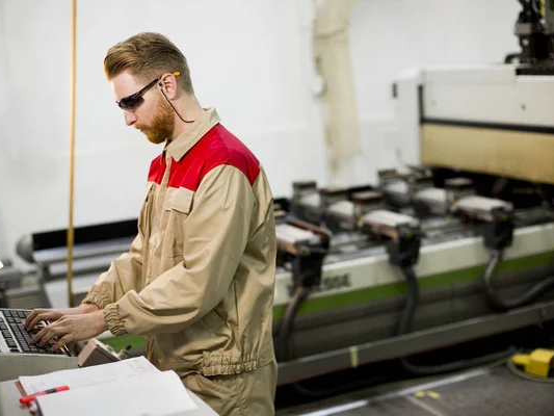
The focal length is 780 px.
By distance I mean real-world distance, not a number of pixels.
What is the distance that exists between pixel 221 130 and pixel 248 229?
298mm

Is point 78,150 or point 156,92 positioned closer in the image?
point 156,92

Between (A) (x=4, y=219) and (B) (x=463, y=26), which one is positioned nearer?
(A) (x=4, y=219)

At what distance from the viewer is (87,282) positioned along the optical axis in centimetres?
379

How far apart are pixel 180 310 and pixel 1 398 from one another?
459mm

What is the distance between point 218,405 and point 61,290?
181cm

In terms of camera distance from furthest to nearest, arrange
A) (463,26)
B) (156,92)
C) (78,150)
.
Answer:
1. (463,26)
2. (78,150)
3. (156,92)

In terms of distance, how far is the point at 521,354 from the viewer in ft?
14.1

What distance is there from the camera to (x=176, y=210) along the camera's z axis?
2.03 metres

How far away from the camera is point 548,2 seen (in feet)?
12.5

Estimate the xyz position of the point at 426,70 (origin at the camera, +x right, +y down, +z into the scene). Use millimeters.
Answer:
(944, -869, 4914)

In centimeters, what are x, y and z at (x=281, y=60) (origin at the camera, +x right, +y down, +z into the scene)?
(3, -97, 515)

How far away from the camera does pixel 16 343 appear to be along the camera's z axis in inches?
76.9

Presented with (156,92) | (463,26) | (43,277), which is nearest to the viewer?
(156,92)

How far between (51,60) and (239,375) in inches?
116

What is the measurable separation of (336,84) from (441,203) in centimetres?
124

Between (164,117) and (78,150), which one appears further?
(78,150)

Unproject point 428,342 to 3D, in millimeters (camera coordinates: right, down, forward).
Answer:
(782, 694, 4016)

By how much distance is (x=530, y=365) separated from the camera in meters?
4.11

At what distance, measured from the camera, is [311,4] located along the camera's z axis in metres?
5.19

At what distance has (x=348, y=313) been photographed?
3985 mm

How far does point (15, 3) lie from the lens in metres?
4.39

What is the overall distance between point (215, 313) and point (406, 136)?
328cm
